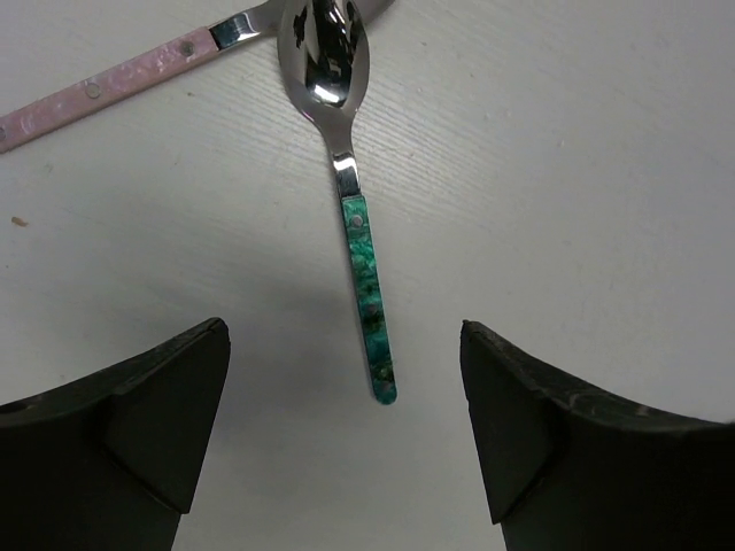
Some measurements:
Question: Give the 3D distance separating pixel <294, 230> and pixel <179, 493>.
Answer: Roughly 145mm.

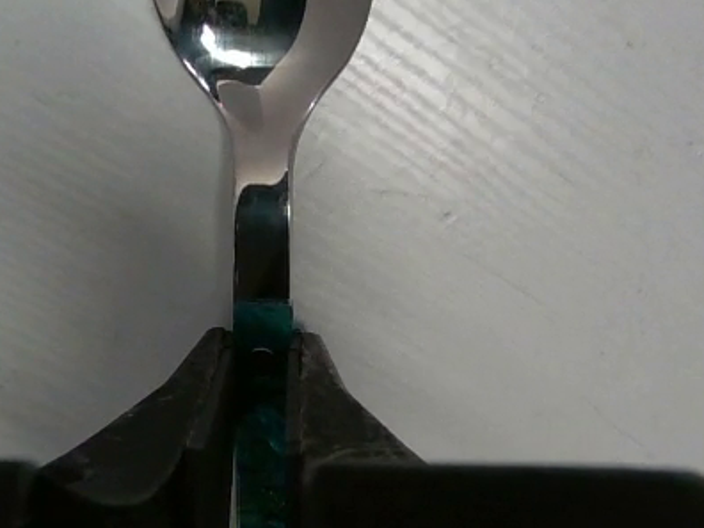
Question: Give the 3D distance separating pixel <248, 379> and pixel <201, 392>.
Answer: Roughly 33mm.

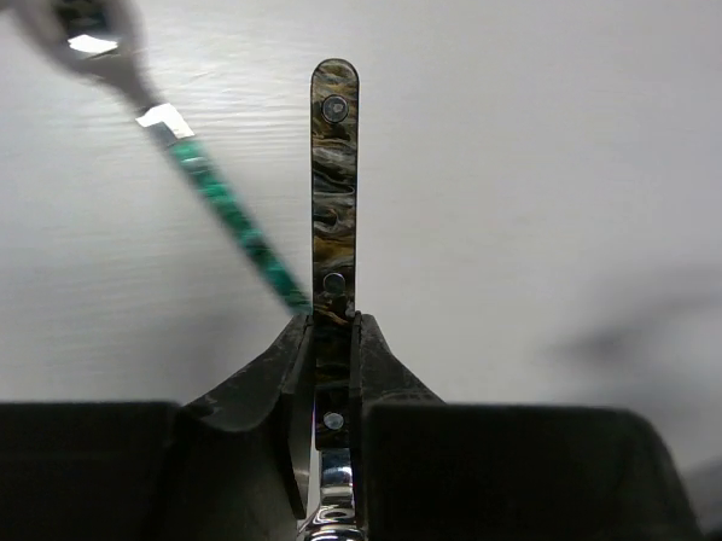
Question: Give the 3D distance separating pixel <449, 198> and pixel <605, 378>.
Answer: Roughly 202mm.

